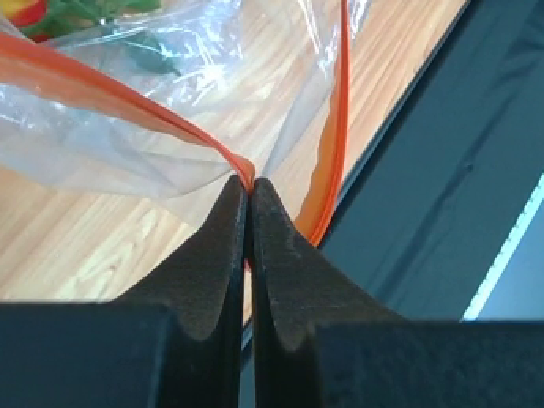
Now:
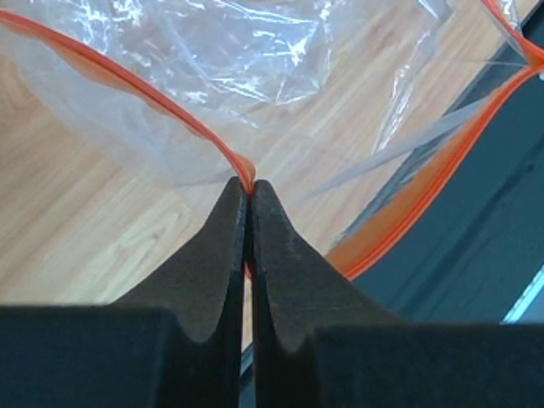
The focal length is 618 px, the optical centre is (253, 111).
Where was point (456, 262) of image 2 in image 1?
[409, 265]
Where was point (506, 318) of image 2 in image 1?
[467, 315]
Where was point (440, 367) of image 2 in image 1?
on the gripper
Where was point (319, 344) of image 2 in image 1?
on the gripper
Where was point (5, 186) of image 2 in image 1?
out of view
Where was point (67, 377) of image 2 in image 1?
on the gripper
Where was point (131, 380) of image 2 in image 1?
on the gripper
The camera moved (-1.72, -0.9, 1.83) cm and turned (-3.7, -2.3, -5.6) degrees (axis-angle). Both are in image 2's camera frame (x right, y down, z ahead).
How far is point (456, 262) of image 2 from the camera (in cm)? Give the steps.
Same point in image 1: (409, 265)
Lens distortion: small
Corrected for the turn = (409, 265) rotated by (3.7, 2.3, 5.6) degrees = (419, 240)
Disparity in x = 419 - 456 = -37 px
Pixels from centre = 419 - 253 = 166 px
Depth = (focal length * move right - pixels from centre * move ahead) / disparity = (618 * (-1.72) - 166 * 1.83) / (-37) = (-1062.96 - 303.78) / (-37) = -1366.74 / (-37) = 36.9 cm
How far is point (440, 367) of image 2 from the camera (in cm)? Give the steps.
Same point in image 1: it moves with the camera, so can't triangulate
Depth: about 3.1 cm
